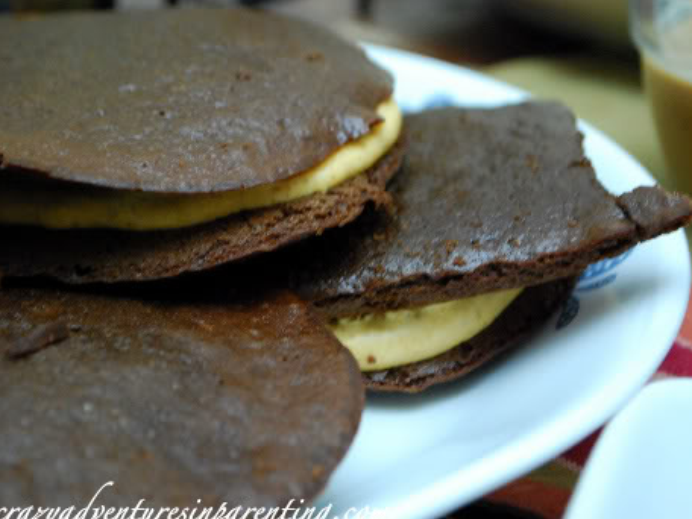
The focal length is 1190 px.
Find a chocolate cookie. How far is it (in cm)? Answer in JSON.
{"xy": [478, 228], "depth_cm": 22.0}
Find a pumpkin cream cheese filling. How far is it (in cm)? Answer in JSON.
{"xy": [154, 204], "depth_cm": 21.0}
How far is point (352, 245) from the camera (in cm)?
22.2
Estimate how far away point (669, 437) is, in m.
0.182
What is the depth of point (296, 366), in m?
0.198
